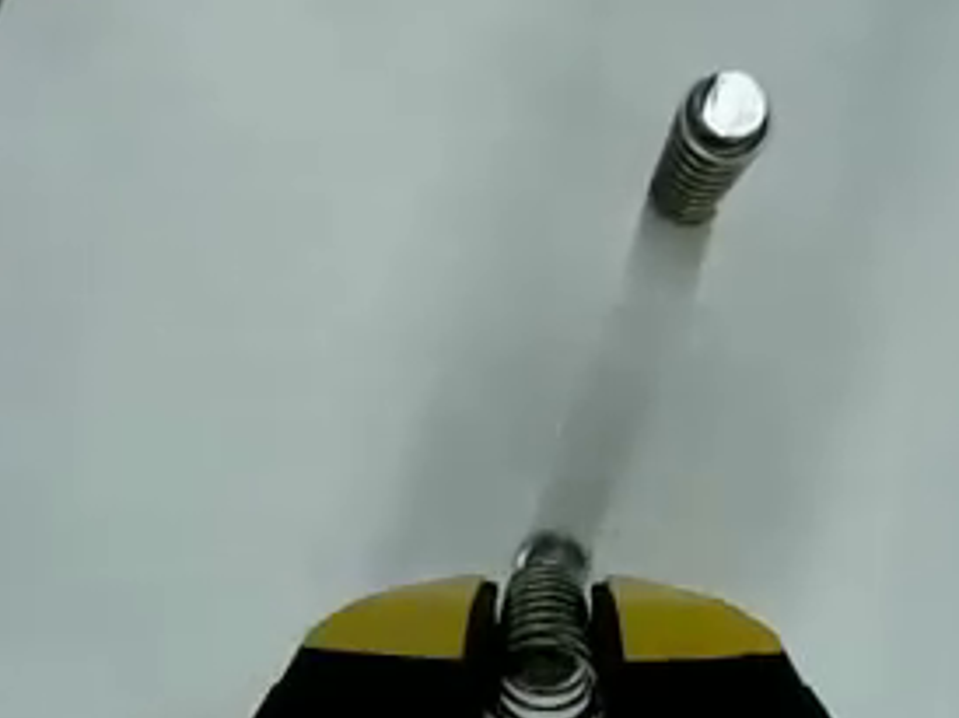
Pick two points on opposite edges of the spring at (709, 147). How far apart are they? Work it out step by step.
True span ~ 1.4 cm
Edge pixels: (669, 128), (748, 167)
Span in the image = sqrt((748 - 669)**2 + (167 - 128)**2) = 88 px
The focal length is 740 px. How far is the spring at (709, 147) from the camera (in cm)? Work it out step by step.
Depth = focal length * true span / span in the image = 740 * 1.4 / 88 = 11.8 cm
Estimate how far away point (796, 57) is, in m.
0.172
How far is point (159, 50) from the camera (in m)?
0.186
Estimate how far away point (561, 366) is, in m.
0.164
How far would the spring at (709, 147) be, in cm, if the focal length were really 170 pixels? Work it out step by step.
Depth = focal length * true span / span in the image = 170 * 1.4 / 88 = 2.7 cm
